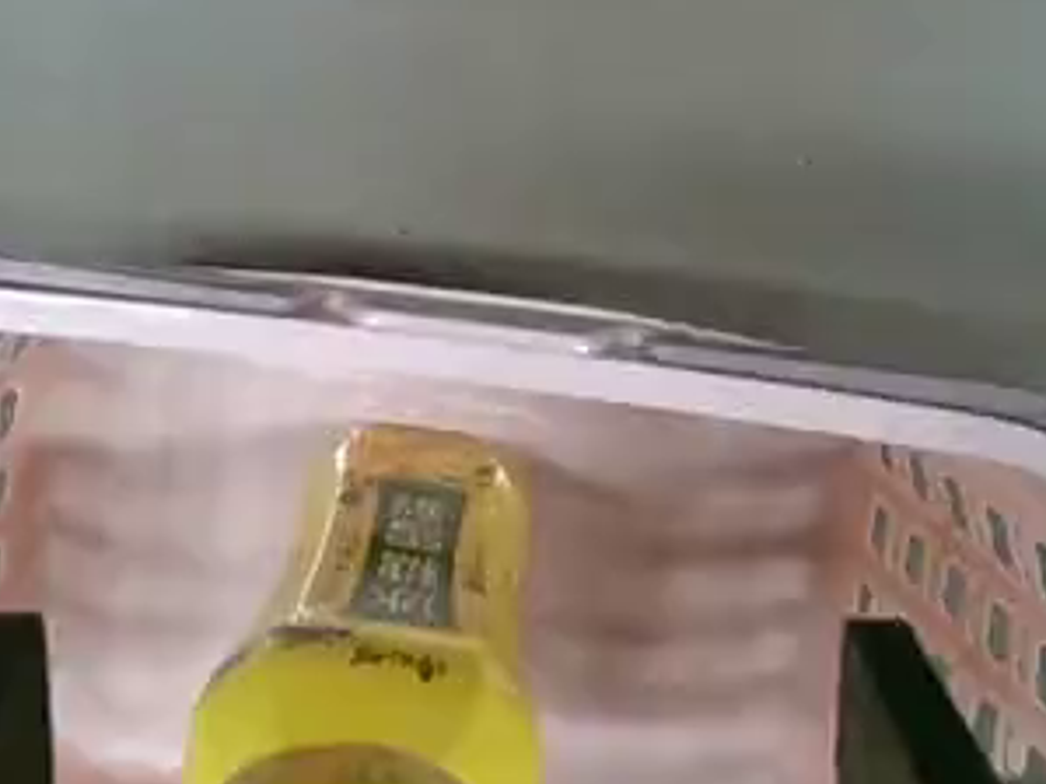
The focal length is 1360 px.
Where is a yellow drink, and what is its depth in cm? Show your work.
Location: (369, 726)
Endpoints: (198, 704), (538, 745)
Size in pixels = √((538 - 198)² + (745 - 704)²) = 342 px
True size ≈ 5.9 cm
Distance = focal length × true size / size in pixels = 1360 × 5.9 / 342 = 23.5 cm
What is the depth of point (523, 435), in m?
0.39
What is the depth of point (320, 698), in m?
0.22
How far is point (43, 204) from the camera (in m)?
0.39
